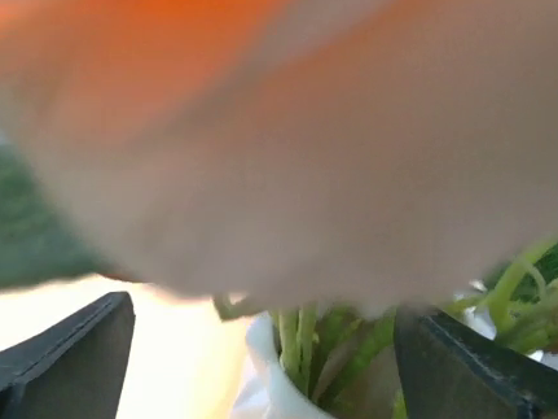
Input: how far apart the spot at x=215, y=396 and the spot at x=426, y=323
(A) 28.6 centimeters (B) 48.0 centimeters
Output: A
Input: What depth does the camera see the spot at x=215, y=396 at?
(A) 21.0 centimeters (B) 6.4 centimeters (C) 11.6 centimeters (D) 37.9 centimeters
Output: D
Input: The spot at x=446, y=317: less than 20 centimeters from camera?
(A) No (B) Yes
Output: B
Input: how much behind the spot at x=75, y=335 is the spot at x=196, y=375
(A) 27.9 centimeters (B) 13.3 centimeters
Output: A
